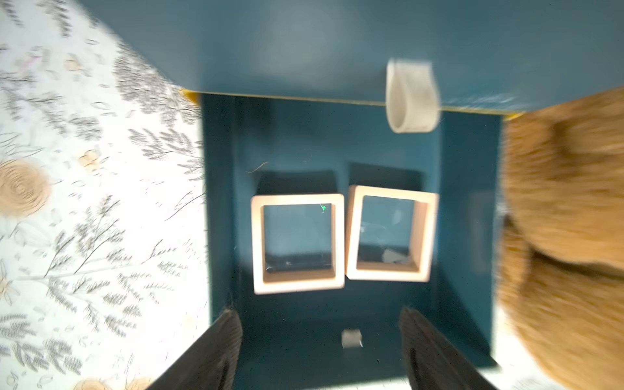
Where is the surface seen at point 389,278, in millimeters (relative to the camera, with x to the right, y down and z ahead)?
(64, 67, 189)

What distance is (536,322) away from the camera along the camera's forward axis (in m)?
0.180

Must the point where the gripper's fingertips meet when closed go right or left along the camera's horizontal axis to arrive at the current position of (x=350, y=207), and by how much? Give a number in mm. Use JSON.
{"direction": "right", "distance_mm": 30}

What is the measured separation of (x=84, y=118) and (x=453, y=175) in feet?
0.982

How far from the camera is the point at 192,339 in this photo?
0.183 metres

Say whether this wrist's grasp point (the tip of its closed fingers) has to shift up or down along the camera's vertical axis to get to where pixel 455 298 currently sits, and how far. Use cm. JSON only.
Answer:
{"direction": "down", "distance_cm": 3.2}

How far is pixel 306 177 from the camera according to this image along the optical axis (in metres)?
0.186

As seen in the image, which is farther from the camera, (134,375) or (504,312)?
(504,312)

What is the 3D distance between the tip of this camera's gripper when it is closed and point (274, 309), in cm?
10.8

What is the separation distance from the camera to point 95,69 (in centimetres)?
16.5

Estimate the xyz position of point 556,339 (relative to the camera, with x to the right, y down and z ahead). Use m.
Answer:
(0.185, 0.104, 0.167)

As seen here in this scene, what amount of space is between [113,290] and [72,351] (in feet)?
0.180

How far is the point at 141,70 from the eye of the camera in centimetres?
16.9

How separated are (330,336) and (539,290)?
0.587ft

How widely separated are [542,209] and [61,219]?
37.3 cm

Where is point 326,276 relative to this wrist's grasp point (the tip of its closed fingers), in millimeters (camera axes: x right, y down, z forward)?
(9, 13, 89)

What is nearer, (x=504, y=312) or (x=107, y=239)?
(x=107, y=239)

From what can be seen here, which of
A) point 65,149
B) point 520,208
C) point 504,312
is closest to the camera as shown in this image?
point 65,149

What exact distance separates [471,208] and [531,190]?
53 millimetres

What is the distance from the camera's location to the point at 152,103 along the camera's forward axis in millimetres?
171

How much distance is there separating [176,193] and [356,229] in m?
0.151

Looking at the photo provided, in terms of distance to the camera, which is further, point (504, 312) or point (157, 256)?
point (504, 312)

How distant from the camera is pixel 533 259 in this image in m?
0.189

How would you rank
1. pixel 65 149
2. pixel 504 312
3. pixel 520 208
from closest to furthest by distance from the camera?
pixel 65 149, pixel 520 208, pixel 504 312

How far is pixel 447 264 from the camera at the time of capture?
0.196 metres

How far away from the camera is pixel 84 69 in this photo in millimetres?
164

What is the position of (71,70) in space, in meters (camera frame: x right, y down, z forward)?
(-0.183, -0.088, 0.163)
